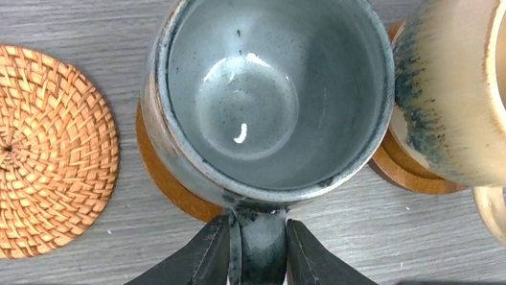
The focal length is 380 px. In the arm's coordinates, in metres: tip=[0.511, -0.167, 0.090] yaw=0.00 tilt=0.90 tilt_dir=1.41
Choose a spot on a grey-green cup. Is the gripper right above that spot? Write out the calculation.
Grey-green cup: at (280, 75)
Spot straight below the gripper: (255, 225)
Offset right in the picture: about 0.007 m
Offset up in the picture: about 0.058 m
Picture right, in the arm's axes = (cos(yaw), sin(yaw)) = (cos(0.00), sin(0.00)) = (1.000, 0.000)
Picture up, in the arm's axes = (-sin(yaw), cos(yaw)) = (0.000, 1.000)
Move = offset right * picture right + offset up * picture up = 0.007 * (1.000, 0.000) + 0.058 * (0.000, 1.000) = (0.007, 0.058) m
Goal = tip + move = (0.511, -0.167) + (0.007, 0.058) = (0.518, -0.109) m
Length of the move = sqrt(0.007^2 + 0.058^2) = 0.058 m
Lined up (within 0.02 m)? 0.058 >= 0.02, so no
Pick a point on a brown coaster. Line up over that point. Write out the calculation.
Brown coaster: at (169, 185)
Spot straight below the gripper: (255, 225)
Offset right in the picture: about -0.035 m
Offset up in the picture: about 0.015 m
Picture right, in the arm's axes = (cos(yaw), sin(yaw)) = (cos(0.00), sin(0.00)) = (1.000, 0.000)
Picture up, in the arm's axes = (-sin(yaw), cos(yaw)) = (0.000, 1.000)
Move = offset right * picture right + offset up * picture up = -0.035 * (1.000, 0.000) + 0.015 * (0.000, 1.000) = (-0.035, 0.015) m
Goal = tip + move = (0.511, -0.167) + (-0.035, 0.015) = (0.476, -0.152) m
Length of the move = sqrt((-0.035)^2 + 0.015^2) = 0.038 m
Already lined up (within 0.02 m)? 0.038 >= 0.02, so no
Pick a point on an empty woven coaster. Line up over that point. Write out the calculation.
Empty woven coaster: at (26, 147)
Spot straight below the gripper: (255, 225)
Offset right in the picture: about -0.106 m
Offset up in the picture: about 0.033 m
Picture right, in the arm's axes = (cos(yaw), sin(yaw)) = (cos(0.00), sin(0.00)) = (1.000, 0.000)
Picture up, in the arm's axes = (-sin(yaw), cos(yaw)) = (0.000, 1.000)
Move = offset right * picture right + offset up * picture up = -0.106 * (1.000, 0.000) + 0.033 * (0.000, 1.000) = (-0.106, 0.033) m
Goal = tip + move = (0.511, -0.167) + (-0.106, 0.033) = (0.405, -0.134) m
Length of the move = sqrt((-0.106)^2 + 0.033^2) = 0.111 m
Already lined up (within 0.02 m)? 0.111 >= 0.02, so no
